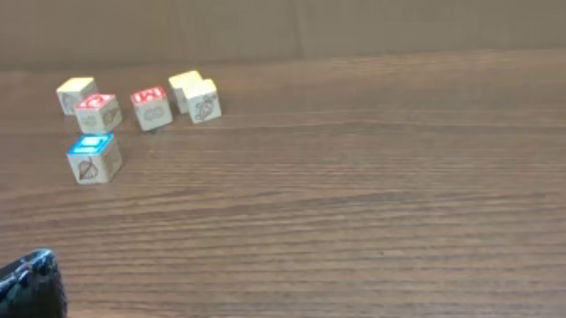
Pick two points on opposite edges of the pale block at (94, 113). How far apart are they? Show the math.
Real size ≈ 4.2 cm
Endpoints: (75, 113), (120, 113)
Size in the image = 120 - 75 = 45 px
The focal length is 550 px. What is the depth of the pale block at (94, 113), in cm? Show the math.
Distance from the camera = focal length × real size / size in the image = 550 × 4.2 / 45 = 51.3 cm
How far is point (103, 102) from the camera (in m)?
0.536
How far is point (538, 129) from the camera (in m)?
0.459
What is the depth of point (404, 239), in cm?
36.3
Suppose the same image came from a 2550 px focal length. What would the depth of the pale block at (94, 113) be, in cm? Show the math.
Distance from the camera = focal length × real size / size in the image = 2550 × 4.2 / 45 = 238.0 cm
